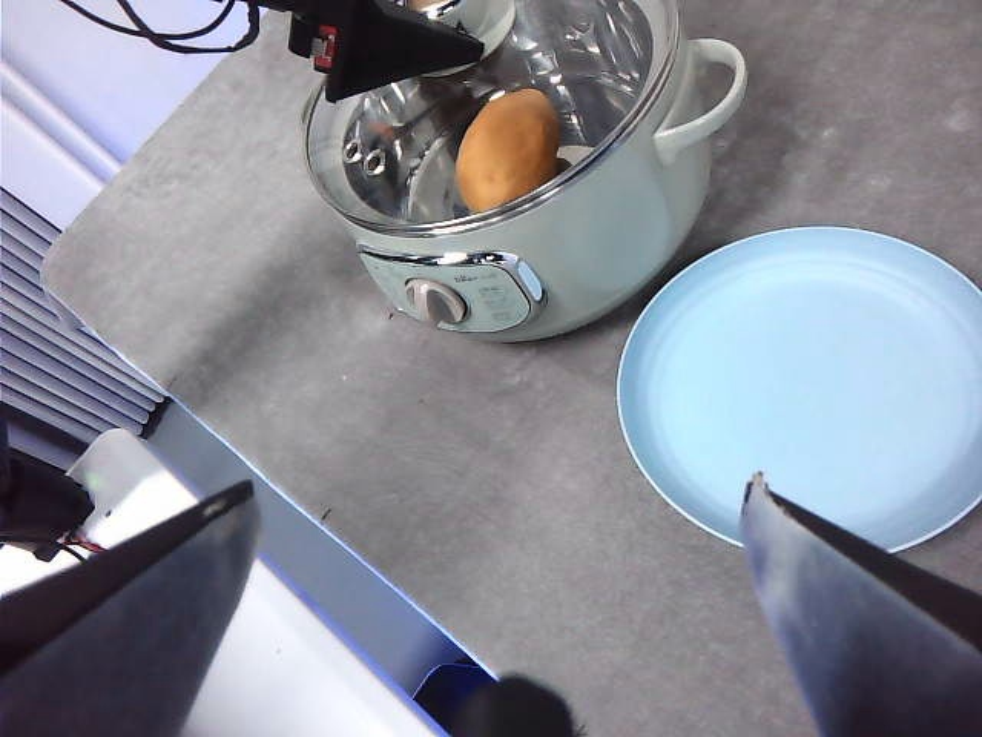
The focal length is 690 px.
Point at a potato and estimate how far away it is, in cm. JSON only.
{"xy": [510, 145], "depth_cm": 43.6}
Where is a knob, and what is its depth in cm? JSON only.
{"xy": [438, 306], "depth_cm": 41.2}
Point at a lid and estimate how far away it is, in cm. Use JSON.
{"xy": [384, 146], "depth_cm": 48.3}
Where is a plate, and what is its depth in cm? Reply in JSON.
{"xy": [809, 356], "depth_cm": 40.1}
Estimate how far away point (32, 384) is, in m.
1.431
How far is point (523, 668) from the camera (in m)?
0.379
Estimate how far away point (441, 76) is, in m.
0.488
